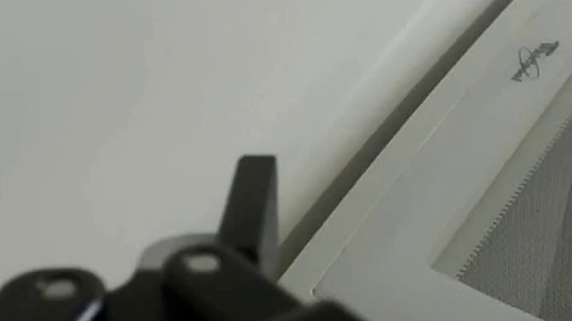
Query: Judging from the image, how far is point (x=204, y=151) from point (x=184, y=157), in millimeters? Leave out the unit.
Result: 11
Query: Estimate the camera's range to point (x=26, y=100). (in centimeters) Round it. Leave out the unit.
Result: 29
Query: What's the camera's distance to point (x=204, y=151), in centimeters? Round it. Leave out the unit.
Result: 37
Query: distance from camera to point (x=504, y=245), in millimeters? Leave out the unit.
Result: 400
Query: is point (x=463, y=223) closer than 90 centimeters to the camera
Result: Yes.
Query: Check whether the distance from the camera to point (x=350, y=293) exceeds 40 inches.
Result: No.
